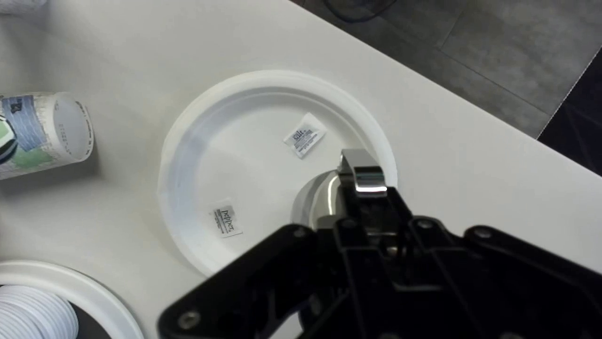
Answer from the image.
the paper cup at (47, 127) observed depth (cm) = 27.0
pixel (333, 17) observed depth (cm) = 107.8
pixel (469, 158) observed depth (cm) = 33.5
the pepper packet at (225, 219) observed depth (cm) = 35.0
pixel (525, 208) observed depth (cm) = 34.8
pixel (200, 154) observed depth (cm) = 32.9
